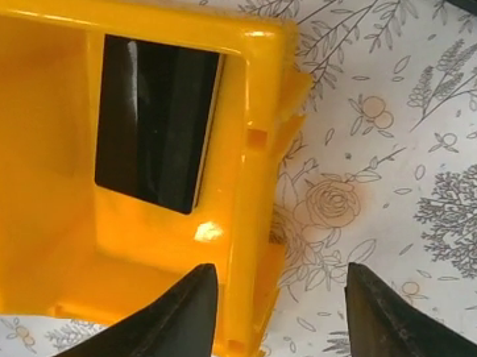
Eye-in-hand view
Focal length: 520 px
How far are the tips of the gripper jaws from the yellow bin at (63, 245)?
16.1 centimeters.

